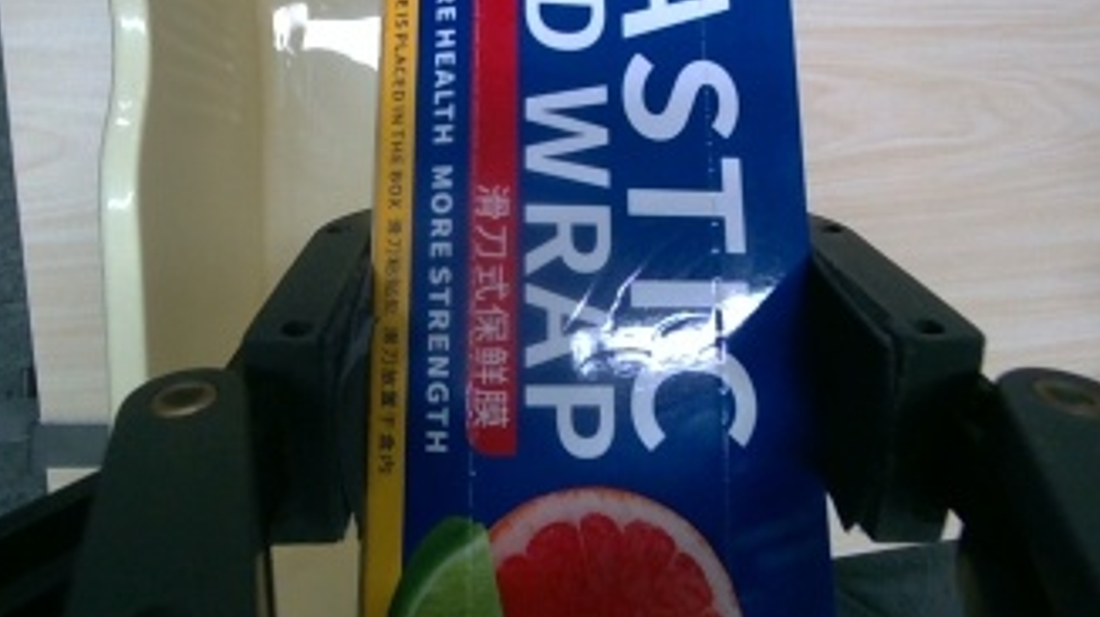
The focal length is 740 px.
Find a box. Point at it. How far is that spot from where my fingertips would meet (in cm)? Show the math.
Where the fingertips would meet: pixel (565, 264), depth ≈ 11.4 cm
Box: pixel (595, 487), depth ≈ 8.3 cm
Ahead = object depth − fingertip depth = 8.3 − 11.4 = -3.1 cm
Right of the fingertips ≈ 0.1 cm
Down from the fingertips ≈ 2.3 cm
Distance = √(ahead² + right² + down²) = √((-3.1)² + 0.1² + 2.3²) = 3.9 cm
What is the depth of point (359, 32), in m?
0.34
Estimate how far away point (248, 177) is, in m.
0.32
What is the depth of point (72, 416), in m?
0.34
